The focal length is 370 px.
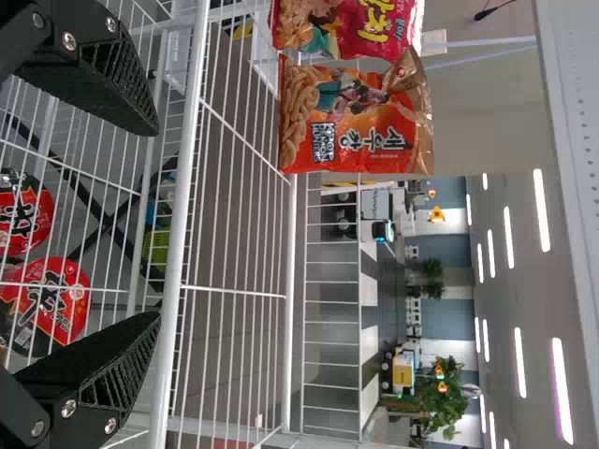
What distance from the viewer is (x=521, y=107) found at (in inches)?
56.77

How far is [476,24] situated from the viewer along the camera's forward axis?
1560 mm

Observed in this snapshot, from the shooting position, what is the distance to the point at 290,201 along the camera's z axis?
0.547m

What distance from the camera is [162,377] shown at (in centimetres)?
26.5

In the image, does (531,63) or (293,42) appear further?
(531,63)

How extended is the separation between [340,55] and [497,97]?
47.33 inches

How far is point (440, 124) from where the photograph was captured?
1.586 meters

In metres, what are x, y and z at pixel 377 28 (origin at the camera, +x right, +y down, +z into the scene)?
(0.100, -0.263, 0.496)

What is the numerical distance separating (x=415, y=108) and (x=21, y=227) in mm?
628

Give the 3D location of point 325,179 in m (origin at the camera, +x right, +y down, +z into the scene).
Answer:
(0.132, -0.267, 2.280)

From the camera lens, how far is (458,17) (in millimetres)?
1596

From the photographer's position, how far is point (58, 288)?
531 millimetres

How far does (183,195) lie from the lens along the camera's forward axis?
0.297 metres

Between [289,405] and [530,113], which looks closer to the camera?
[289,405]

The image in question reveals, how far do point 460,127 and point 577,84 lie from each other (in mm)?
1218

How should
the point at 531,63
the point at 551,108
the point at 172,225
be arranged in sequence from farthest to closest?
the point at 531,63 > the point at 551,108 > the point at 172,225

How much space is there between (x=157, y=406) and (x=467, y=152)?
6.204 ft

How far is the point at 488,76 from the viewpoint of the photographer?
1491 mm

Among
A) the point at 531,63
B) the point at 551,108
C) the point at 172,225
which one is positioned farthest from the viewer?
the point at 531,63

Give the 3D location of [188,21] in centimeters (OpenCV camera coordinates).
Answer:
(-21.5, -37.5, 68.3)

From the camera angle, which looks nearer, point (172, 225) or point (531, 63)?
point (172, 225)

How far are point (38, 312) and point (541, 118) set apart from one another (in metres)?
1.774

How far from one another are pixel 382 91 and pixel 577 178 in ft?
0.839
